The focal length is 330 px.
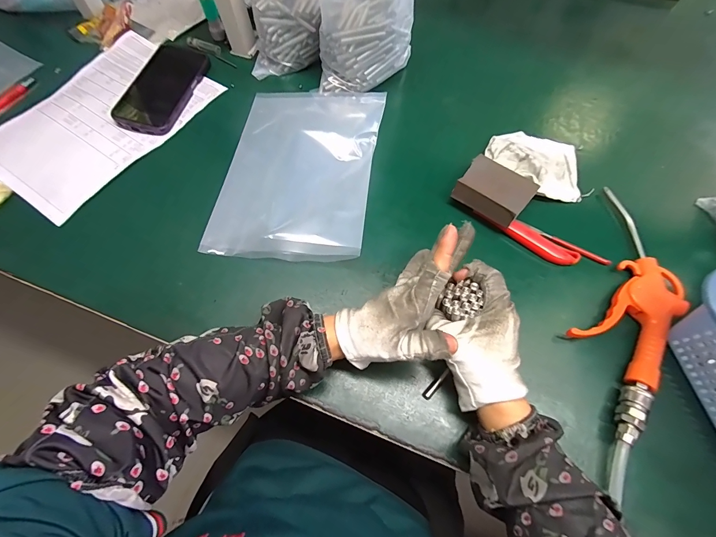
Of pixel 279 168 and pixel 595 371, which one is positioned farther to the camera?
pixel 279 168

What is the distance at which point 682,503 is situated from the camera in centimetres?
27.8

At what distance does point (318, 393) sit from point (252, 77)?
48.5 centimetres

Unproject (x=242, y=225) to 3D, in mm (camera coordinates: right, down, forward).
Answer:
(-134, -50, 383)

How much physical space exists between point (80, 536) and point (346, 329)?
7.80 inches

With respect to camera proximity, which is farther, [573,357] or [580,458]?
[573,357]

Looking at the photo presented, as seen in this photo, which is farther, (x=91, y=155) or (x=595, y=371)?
(x=91, y=155)

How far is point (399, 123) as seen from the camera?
1.552 feet

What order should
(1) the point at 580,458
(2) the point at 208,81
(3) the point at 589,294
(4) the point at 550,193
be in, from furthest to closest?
(2) the point at 208,81 > (4) the point at 550,193 > (3) the point at 589,294 > (1) the point at 580,458

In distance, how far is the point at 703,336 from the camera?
0.283 metres

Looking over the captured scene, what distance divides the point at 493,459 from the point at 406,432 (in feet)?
0.279

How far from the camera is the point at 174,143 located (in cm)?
45.8

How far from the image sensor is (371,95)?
1.560ft

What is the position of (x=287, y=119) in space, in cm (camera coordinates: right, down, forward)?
(-9.6, -20.3, 45.1)

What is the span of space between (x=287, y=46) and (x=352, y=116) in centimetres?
15.7

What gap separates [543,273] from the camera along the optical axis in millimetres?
370

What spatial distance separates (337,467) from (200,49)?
667mm

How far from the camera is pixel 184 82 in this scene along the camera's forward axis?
0.503m

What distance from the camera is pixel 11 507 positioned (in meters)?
0.170

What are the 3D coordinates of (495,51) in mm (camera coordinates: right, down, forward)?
(224, -354, 538)

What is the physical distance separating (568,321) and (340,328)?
241mm

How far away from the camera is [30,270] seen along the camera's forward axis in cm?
39.3

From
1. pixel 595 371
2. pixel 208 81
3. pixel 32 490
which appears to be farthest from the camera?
pixel 208 81
